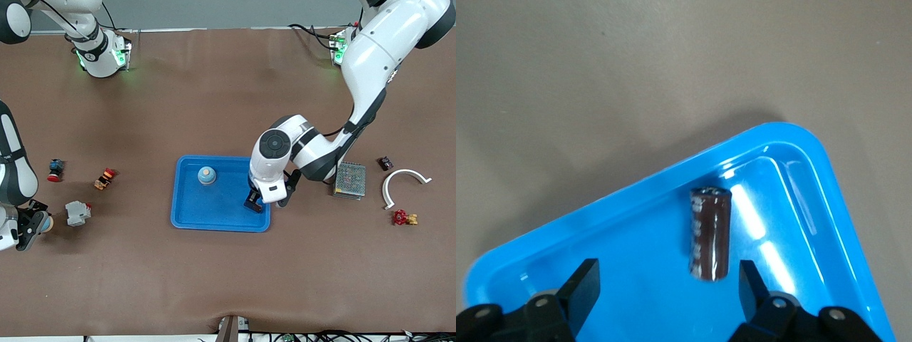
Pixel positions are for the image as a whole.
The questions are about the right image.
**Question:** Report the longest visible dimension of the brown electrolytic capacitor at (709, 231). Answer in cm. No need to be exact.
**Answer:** Approximately 7 cm

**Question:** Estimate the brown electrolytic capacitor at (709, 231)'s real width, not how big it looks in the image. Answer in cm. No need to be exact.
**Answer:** Approximately 3 cm

